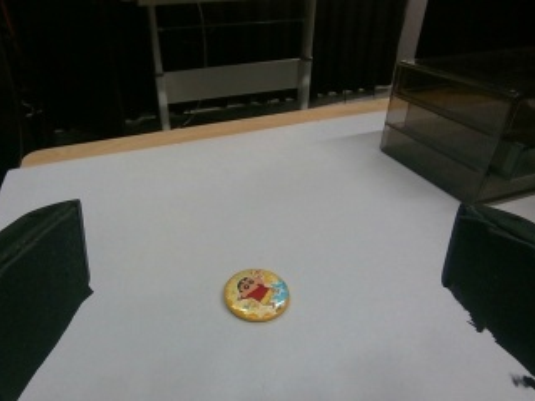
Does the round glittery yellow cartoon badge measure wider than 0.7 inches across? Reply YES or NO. YES.
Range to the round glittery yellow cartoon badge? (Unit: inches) 9.6 inches.
